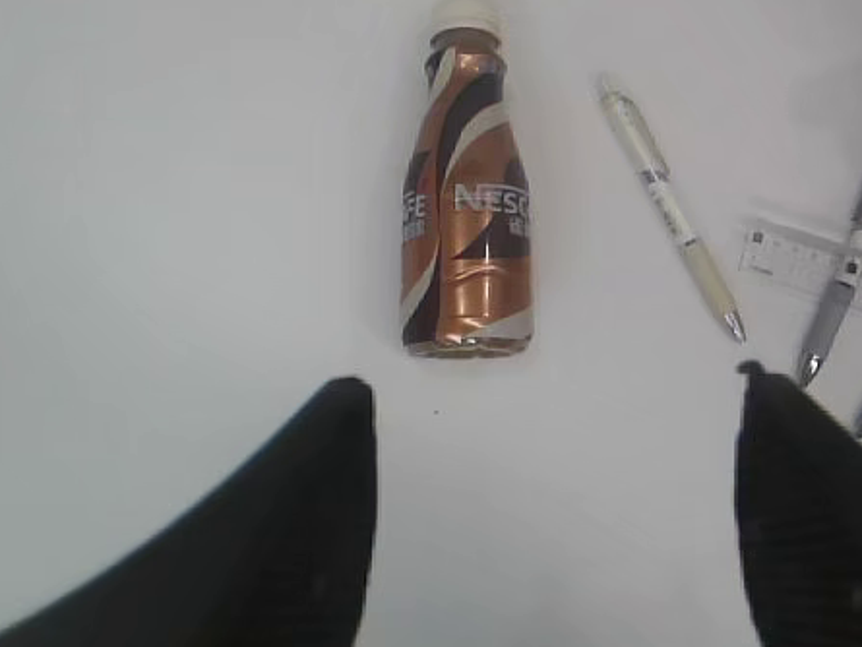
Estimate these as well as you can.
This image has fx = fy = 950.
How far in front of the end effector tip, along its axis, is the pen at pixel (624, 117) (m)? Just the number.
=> 0.354
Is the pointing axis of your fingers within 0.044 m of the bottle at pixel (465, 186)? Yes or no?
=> no
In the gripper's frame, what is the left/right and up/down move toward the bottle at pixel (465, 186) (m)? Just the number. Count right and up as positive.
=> (-0.037, -0.070)
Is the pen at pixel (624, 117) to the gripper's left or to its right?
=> right
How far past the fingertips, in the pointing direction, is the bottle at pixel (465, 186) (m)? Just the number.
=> 0.277
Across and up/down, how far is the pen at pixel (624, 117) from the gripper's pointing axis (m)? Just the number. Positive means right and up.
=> (0.036, -0.061)
